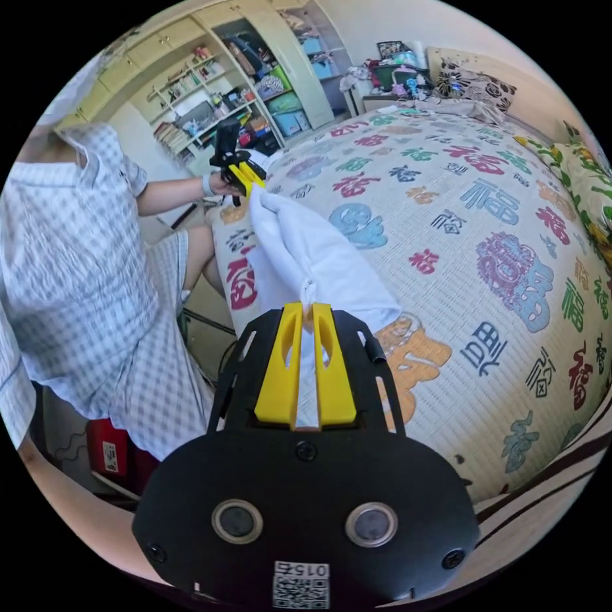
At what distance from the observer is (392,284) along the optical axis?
29.4 cm

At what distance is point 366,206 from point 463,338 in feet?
1.14

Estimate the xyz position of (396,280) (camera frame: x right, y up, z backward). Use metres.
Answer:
(0.155, 0.044, -0.295)

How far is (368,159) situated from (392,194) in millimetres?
247

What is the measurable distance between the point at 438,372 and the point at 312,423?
0.664 ft

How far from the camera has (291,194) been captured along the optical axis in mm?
541

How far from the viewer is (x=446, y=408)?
7.41 inches

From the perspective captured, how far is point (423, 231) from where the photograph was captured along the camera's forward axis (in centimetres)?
30.7

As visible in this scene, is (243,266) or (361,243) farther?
(243,266)

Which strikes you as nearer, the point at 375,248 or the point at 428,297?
the point at 428,297

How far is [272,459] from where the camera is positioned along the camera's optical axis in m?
0.04

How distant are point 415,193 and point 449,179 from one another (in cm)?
13.5

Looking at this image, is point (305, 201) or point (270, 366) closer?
point (270, 366)

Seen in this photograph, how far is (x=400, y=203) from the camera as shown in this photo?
355 millimetres

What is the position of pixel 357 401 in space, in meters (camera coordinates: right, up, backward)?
(0.019, -0.036, -0.062)

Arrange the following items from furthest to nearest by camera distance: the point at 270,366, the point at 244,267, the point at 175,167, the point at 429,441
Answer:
1. the point at 175,167
2. the point at 244,267
3. the point at 429,441
4. the point at 270,366

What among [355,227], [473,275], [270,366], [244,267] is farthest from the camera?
[244,267]

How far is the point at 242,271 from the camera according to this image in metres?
0.47

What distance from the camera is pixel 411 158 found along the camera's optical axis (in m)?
0.41

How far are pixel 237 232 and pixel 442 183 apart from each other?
637 millimetres

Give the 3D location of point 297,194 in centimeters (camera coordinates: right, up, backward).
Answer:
(-2.8, 35.6, -52.7)

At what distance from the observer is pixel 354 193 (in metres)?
0.42

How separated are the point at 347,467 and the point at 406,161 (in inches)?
26.72
